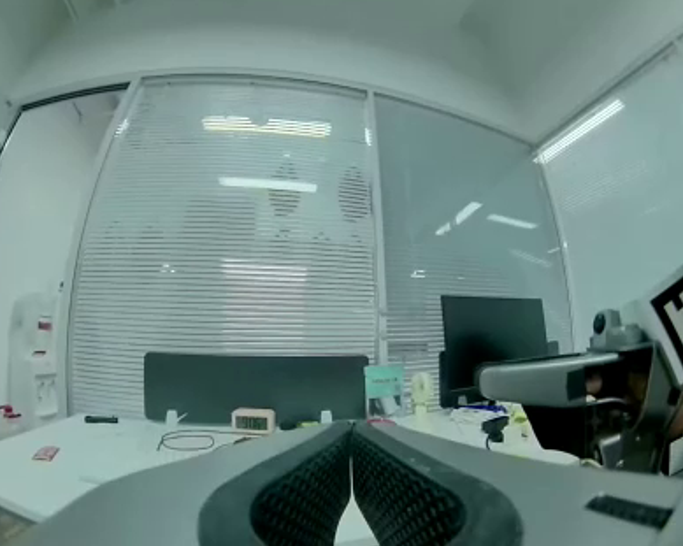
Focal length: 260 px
1. Find the depth of the spot at pixel <452, 137>. Give it in meters.
approx. 1.384 m
2. The spot at pixel <316, 213> closer than 2 m to the lens? True or false?
true
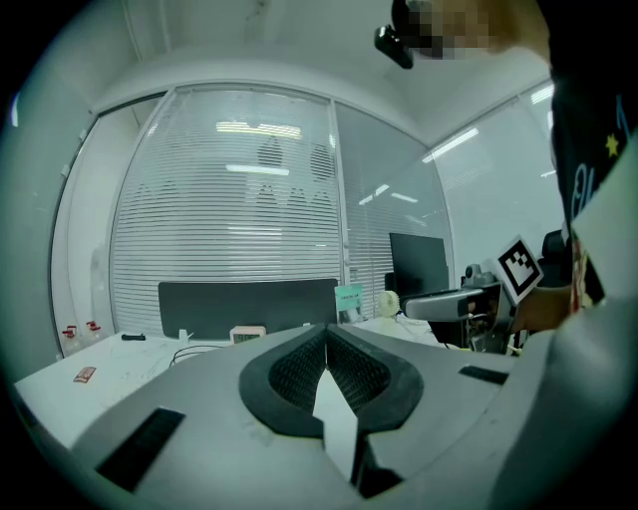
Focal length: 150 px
3. Find the depth of the spot at pixel <225, 206>. Give it in meters.
approx. 0.629 m
4. The spot at pixel <262, 275> closer than 0.31 m to the lens? True or false?
false
